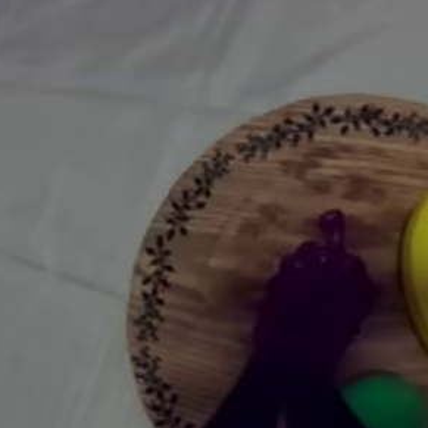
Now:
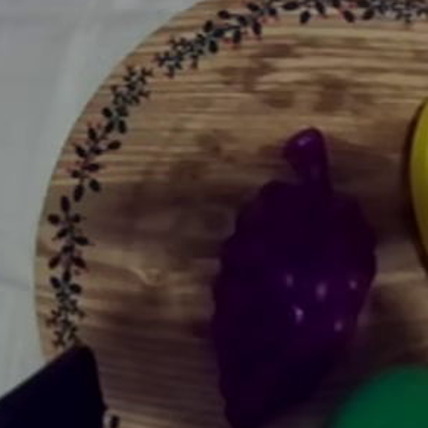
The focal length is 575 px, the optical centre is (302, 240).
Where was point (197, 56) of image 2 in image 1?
[266, 150]
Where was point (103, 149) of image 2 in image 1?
[192, 206]
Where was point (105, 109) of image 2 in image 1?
[196, 178]
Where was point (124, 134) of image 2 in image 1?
[208, 198]
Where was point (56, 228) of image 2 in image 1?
[151, 257]
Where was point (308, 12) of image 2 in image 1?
[347, 126]
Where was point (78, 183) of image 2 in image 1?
[171, 227]
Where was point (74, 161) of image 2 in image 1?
[170, 211]
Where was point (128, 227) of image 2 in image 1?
[204, 263]
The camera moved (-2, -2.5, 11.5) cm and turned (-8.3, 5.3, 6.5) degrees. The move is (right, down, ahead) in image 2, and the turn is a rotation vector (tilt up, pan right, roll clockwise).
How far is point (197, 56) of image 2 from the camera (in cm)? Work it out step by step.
Same point in image 1: (266, 150)
Lens distortion: too large to triangulate
Depth ≈ 27.7 cm
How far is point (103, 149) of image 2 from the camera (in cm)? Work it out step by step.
Same point in image 1: (192, 206)
Lens distortion: too large to triangulate
Depth ≈ 27.8 cm
